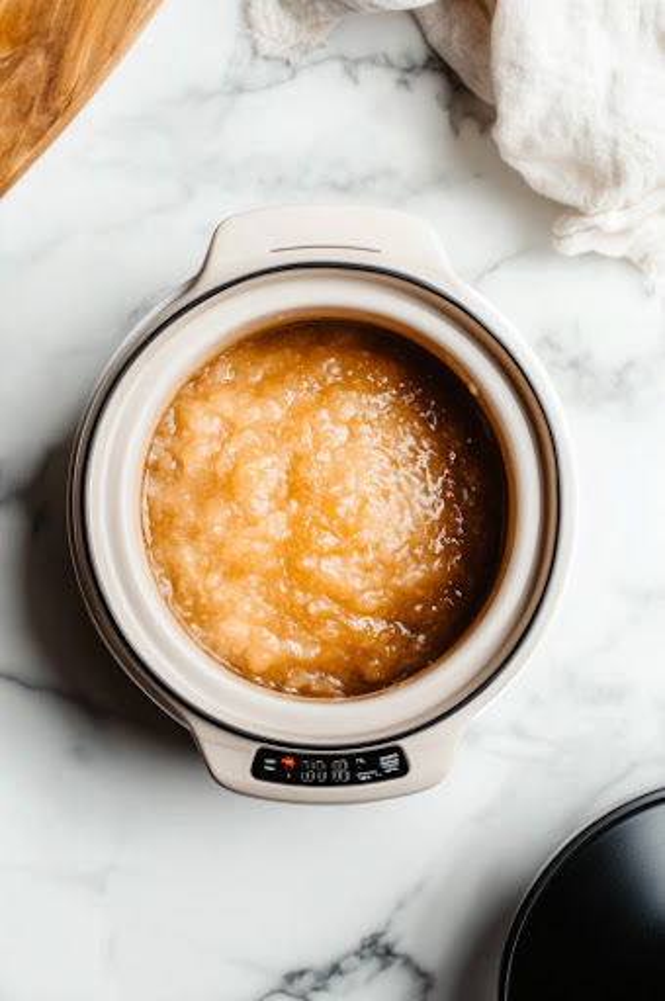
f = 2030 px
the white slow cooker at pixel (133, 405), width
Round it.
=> I'd say 0.28 m.
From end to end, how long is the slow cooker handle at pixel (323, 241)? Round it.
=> I'd guess 0.13 m.
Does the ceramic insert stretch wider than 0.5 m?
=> no
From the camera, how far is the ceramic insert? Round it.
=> 1.19 m.
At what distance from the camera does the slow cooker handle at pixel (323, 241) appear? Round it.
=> Estimated at 1.14 m.
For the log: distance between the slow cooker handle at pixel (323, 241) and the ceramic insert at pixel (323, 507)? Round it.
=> About 0.16 m apart.
